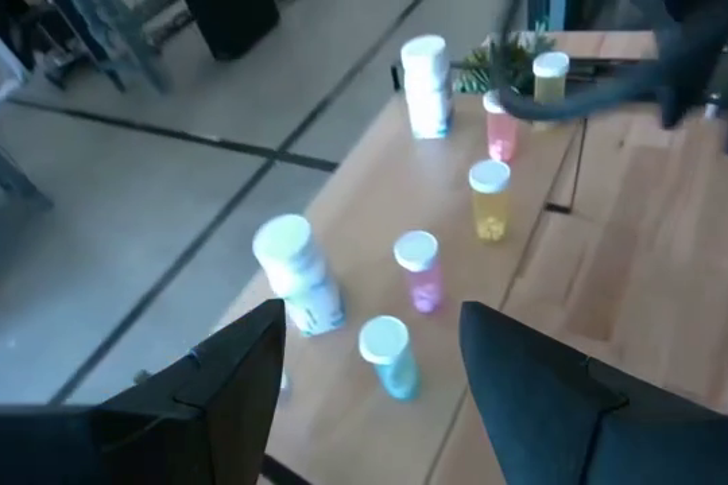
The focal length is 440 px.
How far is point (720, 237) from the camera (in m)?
0.44
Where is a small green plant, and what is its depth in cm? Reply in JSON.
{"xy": [529, 45], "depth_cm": 61.6}
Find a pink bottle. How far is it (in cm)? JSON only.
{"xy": [414, 249], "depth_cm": 27.1}
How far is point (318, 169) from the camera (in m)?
2.10
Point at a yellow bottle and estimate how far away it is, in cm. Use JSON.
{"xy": [490, 174], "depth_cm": 29.4}
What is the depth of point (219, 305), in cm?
168.0
